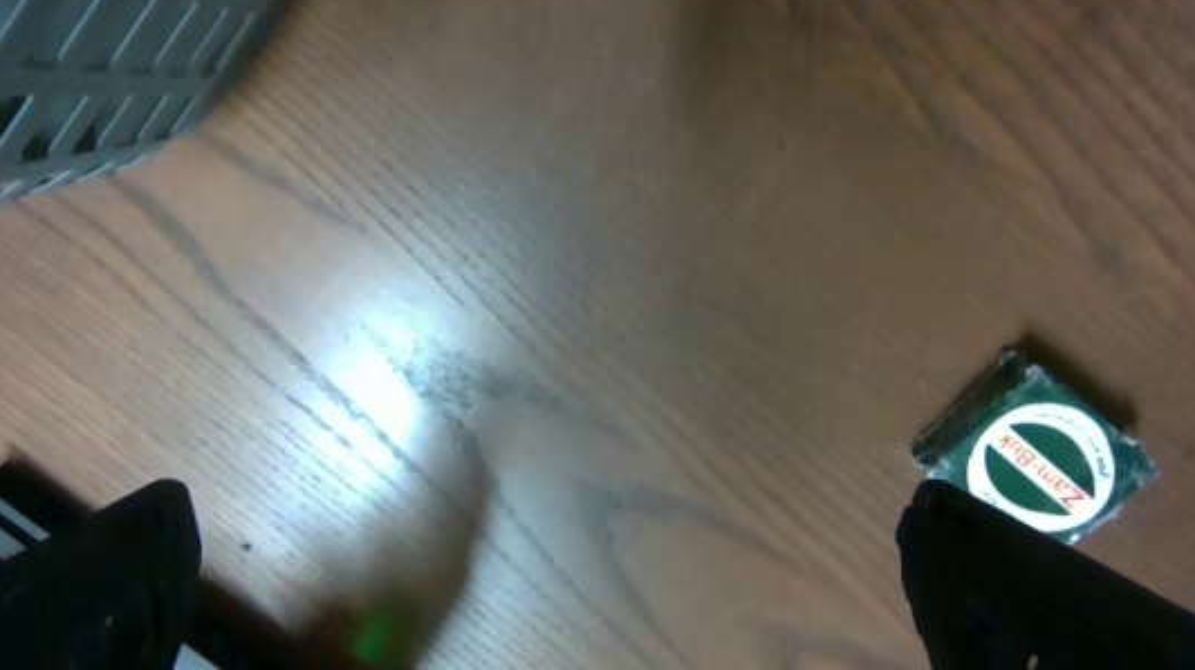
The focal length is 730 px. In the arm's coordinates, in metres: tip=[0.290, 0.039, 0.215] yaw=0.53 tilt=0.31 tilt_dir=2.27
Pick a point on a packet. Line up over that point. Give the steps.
Packet: at (1032, 451)
Where the gripper would land: (566, 269)
Gap right in the image ~ 0.188 m
Gap up in the image ~ -0.066 m
Image right, in the arm's axes = (cos(yaw), sin(yaw)) = (cos(0.53), sin(0.53)) = (0.863, 0.506)
Image up, in the arm's axes = (-sin(yaw), cos(yaw)) = (-0.506, 0.863)
Move = gap right * image right + gap up * image up = 0.188 * (0.863, 0.506) + (-0.066) * (-0.506, 0.863) = (0.196, 0.038) m
Target = tip + move = (0.290, 0.039) + (0.196, 0.038) = (0.486, 0.077) m
Distance to move = sqrt(0.196**2 + 0.038**2) = 0.200 m
Lined up before the move (within 0.02 m)? 0.200 >= 0.02, so no
